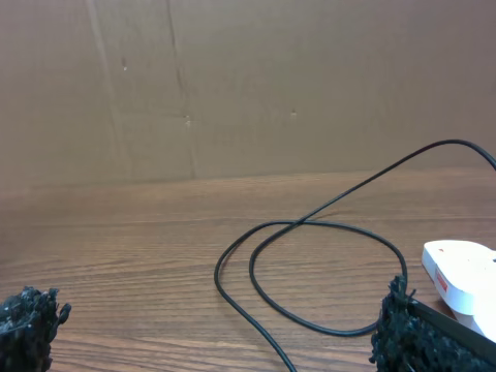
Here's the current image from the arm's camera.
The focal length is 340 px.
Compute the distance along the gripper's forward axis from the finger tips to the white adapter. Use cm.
Around 13.3 centimeters forward.
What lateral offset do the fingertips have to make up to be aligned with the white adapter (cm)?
21.6 centimeters right or so.
